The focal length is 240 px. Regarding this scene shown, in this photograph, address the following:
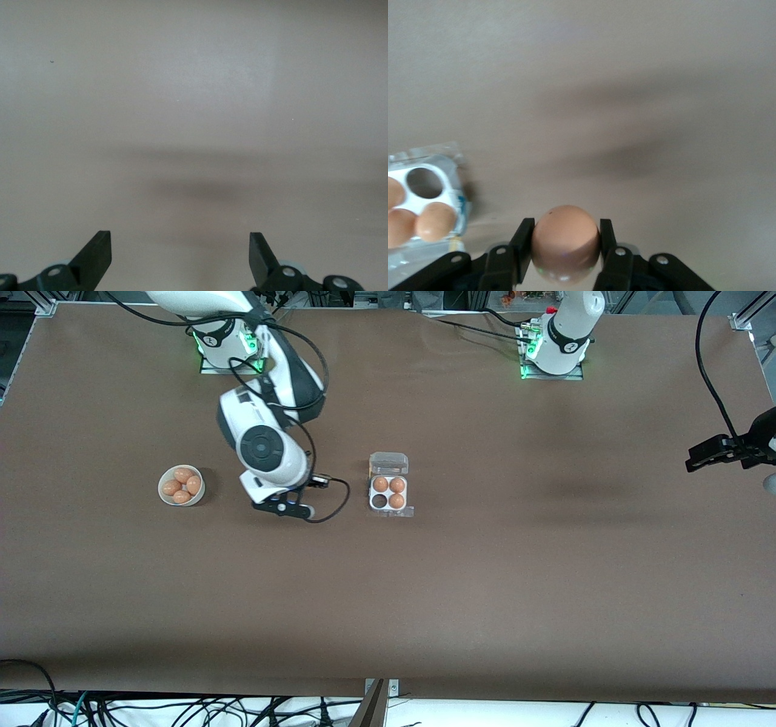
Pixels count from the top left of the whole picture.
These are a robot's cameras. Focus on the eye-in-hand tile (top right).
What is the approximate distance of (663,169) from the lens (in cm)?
31.8

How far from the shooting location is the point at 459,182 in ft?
0.968

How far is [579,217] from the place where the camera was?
15.1cm

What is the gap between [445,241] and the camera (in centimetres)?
30.3

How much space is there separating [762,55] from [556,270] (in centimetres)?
32.2

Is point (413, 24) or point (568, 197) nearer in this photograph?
point (413, 24)

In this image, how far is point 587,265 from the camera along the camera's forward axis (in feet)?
0.455

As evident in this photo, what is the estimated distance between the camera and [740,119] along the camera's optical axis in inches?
11.85

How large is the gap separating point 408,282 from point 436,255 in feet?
0.928

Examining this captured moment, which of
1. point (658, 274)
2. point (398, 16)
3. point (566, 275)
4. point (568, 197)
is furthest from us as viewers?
point (568, 197)

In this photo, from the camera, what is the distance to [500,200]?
0.315 metres

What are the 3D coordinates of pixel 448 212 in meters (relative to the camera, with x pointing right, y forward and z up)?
(-0.157, 0.271, -0.078)

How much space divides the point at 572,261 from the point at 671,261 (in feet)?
0.184

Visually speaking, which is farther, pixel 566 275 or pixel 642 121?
pixel 642 121

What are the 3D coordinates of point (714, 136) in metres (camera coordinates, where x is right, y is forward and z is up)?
(0.171, 0.306, 0.014)

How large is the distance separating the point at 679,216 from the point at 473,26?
0.361m

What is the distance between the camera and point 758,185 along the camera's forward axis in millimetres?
339
